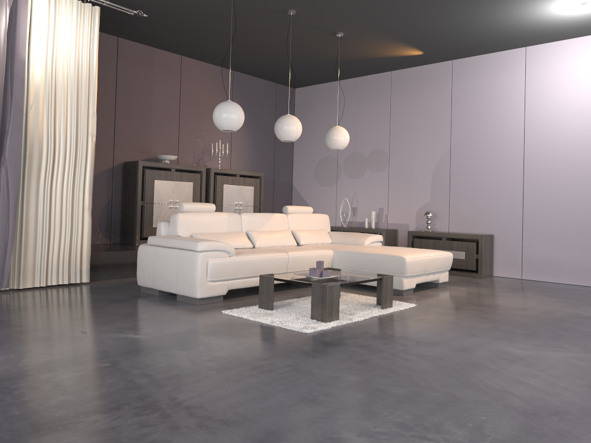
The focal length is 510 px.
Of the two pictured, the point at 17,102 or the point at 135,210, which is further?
the point at 135,210

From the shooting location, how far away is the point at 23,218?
4.72 metres

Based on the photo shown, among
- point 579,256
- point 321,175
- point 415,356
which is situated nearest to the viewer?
point 415,356

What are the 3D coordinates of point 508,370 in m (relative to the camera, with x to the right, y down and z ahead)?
(1.13, 0.92, 2.71)

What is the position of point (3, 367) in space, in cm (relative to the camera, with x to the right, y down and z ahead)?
(-144, 85, 252)

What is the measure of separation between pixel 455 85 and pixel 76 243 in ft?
17.5

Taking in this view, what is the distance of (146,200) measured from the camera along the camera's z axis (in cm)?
655

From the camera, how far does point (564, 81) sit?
6.30 metres

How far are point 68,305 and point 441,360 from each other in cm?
290

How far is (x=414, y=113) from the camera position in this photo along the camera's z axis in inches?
301

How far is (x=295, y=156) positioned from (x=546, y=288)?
477 cm

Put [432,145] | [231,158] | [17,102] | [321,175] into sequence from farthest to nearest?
[321,175]
[231,158]
[432,145]
[17,102]

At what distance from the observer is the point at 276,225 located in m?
5.82

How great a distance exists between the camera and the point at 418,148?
758 cm

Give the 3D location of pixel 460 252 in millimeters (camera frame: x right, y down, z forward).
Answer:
(2152, 738, 6653)

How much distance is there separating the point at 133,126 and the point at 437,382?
554cm

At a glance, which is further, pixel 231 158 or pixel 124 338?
pixel 231 158

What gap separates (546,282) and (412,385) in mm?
4582

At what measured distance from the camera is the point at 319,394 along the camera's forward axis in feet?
7.47

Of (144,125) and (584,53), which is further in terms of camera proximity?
(144,125)

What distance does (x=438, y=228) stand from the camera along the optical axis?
733 cm

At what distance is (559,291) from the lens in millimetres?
5626

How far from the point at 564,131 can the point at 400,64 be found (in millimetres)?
2462
